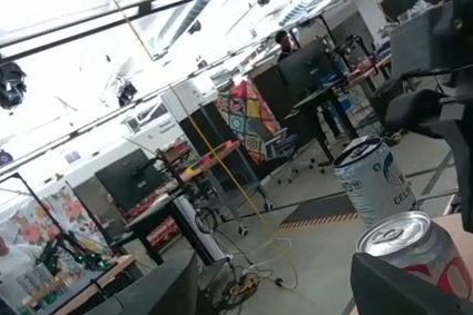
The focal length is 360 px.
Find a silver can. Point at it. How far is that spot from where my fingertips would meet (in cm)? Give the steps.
Where the fingertips would meet: pixel (275, 266), depth ~ 11.0 cm
Silver can: pixel (374, 183), depth ~ 34.4 cm
Ahead = object depth - fingertip depth = 34.4 - 11.0 = 23.4 cm
Right of the fingertips ~ 11.6 cm
Down from the fingertips ~ -3.9 cm
Straight-line distance = sqrt(ahead**2 + right**2 + down**2) = sqrt(23.4**2 + 11.6**2 + (-3.9)**2) = 26.4 cm
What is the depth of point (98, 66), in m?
4.494
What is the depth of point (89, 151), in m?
4.486
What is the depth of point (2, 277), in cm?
266.0
